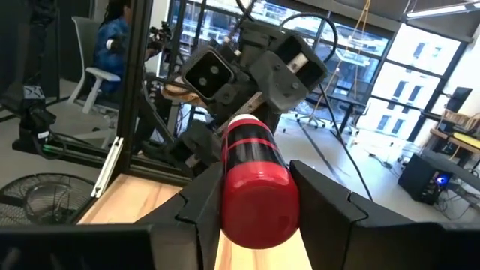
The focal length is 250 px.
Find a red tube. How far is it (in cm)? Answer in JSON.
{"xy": [260, 210], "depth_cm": 8.8}
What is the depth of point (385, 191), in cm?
307.6
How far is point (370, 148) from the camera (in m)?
4.375
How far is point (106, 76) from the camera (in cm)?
174.1
